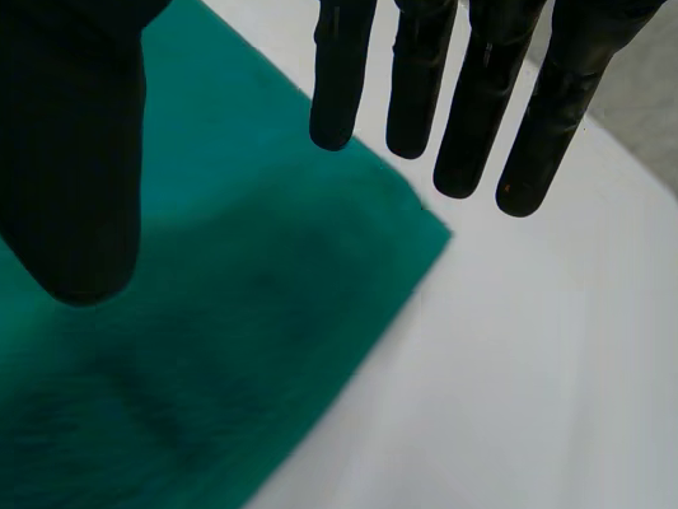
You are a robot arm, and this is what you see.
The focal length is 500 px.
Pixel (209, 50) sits 11 inches from the camera.
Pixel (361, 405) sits 8 inches from the camera.
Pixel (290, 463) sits 7 inches from the camera.
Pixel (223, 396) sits 7 inches from the camera.
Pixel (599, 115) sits 24 inches from the camera.
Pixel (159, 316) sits 7 inches from the camera.
